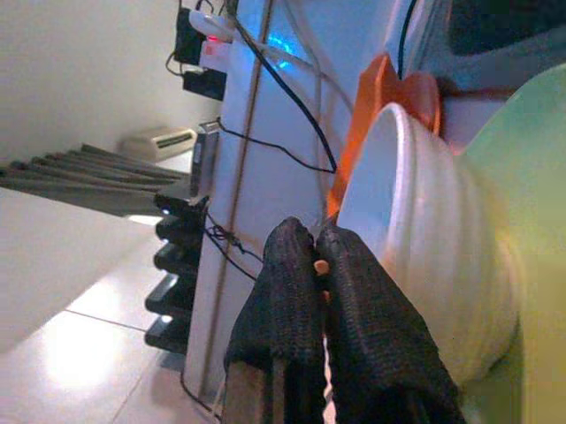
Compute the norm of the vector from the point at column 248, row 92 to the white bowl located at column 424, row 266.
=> That's roughly 17.0 inches.
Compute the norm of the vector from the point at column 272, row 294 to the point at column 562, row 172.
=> That's roughly 4.2 inches.
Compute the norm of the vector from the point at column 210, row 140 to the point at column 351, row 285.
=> That's roughly 18.0 inches.
